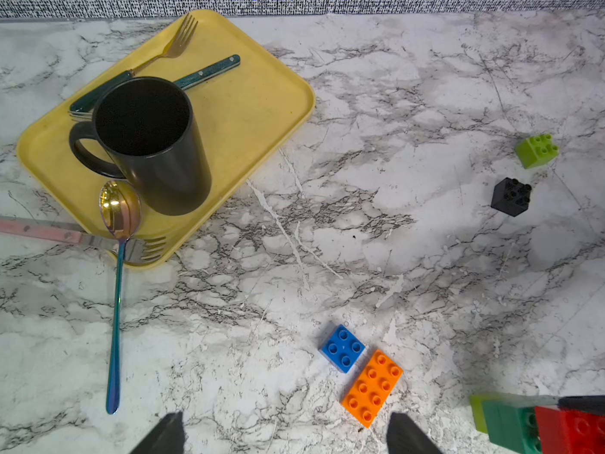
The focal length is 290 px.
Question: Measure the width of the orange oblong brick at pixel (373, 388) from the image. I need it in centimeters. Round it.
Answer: 3

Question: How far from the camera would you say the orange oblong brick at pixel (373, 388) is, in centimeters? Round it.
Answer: 27

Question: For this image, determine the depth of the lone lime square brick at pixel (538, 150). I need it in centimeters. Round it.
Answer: 35

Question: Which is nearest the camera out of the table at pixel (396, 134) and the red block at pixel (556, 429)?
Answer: red block

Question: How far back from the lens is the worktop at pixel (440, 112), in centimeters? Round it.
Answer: 38

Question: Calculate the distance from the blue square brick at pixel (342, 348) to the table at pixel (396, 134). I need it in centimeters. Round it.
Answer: 26

